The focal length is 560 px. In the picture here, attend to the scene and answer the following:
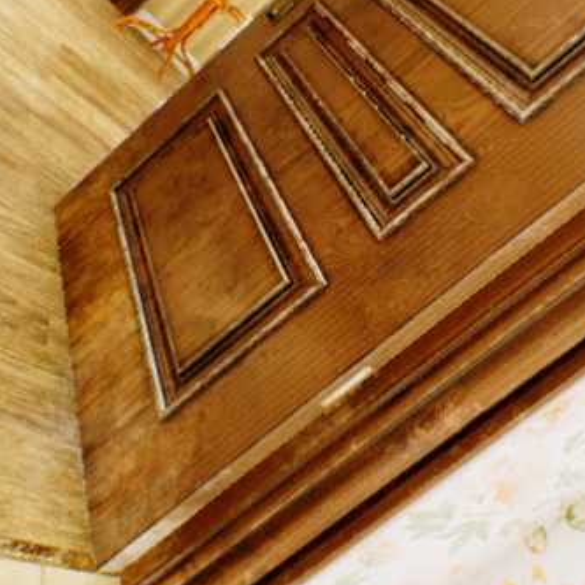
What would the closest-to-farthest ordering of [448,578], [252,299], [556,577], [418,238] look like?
[418,238] < [252,299] < [556,577] < [448,578]

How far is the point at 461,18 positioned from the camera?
122cm

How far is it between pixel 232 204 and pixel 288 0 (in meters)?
0.71

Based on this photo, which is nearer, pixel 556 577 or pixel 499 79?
pixel 499 79

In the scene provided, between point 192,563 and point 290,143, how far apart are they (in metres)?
0.96

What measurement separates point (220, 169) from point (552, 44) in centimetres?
88

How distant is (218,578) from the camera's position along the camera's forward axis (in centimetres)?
118

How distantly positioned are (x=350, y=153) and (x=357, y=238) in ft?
0.79

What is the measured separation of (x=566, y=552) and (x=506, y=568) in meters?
0.18

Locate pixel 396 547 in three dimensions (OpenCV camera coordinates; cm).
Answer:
(26, 60, 135)

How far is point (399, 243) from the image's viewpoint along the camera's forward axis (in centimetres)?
109

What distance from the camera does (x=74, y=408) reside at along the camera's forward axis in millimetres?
1500

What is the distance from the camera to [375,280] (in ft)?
3.57

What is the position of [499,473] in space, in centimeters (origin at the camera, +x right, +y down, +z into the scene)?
(49, 42, 126)

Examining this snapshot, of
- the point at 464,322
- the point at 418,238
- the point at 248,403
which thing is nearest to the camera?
the point at 464,322

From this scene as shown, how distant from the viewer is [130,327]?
1509 millimetres

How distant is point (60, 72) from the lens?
2922mm

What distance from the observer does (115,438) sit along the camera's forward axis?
4.51 feet

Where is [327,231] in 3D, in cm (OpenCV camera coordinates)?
(9, -14, 122)

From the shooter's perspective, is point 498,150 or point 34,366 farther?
point 34,366

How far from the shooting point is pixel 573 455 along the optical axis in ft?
4.32

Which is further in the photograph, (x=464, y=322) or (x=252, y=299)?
(x=252, y=299)

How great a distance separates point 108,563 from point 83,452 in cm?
28
